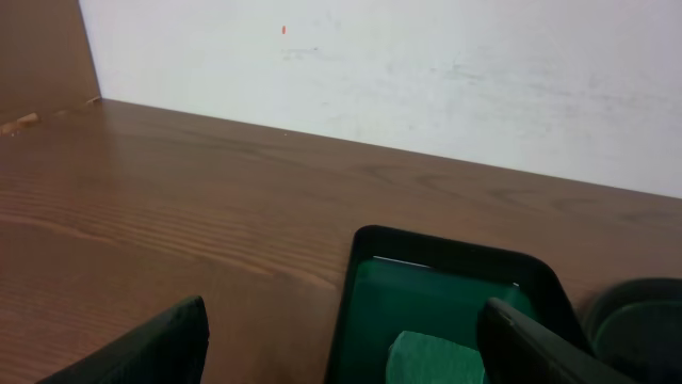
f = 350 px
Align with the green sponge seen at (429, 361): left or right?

right

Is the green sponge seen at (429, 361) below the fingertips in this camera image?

yes

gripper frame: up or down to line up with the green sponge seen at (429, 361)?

down

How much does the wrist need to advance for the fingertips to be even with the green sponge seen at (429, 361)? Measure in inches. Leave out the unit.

3.5

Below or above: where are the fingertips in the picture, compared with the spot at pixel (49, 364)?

above

